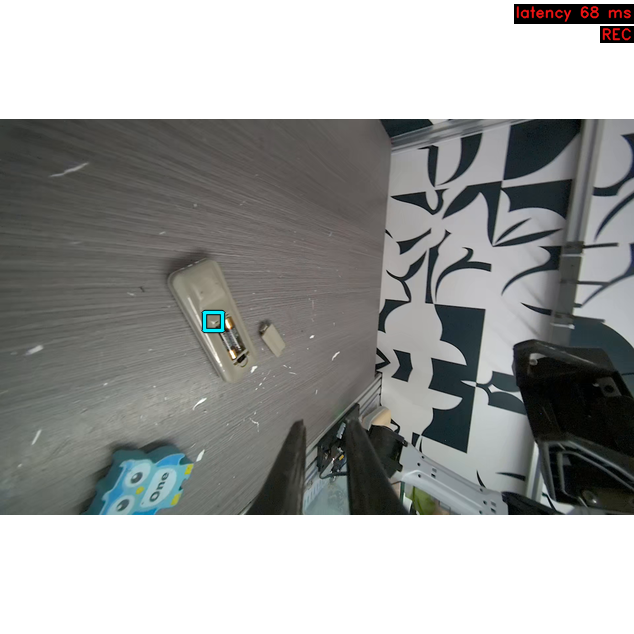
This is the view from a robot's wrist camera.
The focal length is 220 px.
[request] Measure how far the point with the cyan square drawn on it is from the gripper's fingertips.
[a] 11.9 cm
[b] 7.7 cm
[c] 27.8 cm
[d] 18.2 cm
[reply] [d] 18.2 cm
